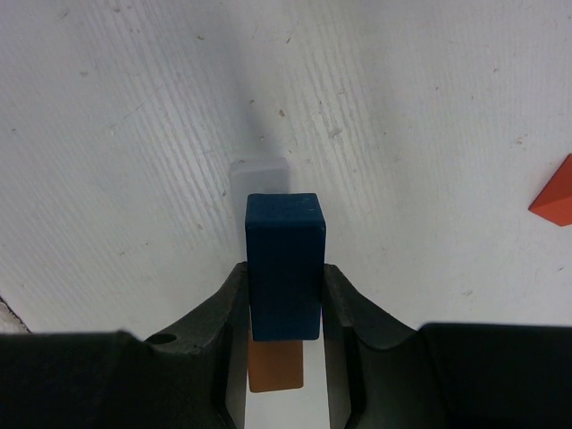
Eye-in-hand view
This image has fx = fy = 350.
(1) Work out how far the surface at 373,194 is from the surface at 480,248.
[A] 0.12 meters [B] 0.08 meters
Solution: [B] 0.08 meters
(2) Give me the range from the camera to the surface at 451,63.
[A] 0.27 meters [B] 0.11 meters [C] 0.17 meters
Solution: [C] 0.17 meters
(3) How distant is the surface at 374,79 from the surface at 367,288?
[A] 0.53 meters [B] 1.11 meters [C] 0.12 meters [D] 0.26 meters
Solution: [C] 0.12 meters
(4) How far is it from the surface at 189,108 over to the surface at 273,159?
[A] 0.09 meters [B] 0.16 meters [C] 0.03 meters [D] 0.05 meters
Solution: [D] 0.05 meters
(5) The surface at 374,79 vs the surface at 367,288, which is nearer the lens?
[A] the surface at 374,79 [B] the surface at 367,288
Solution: [A] the surface at 374,79
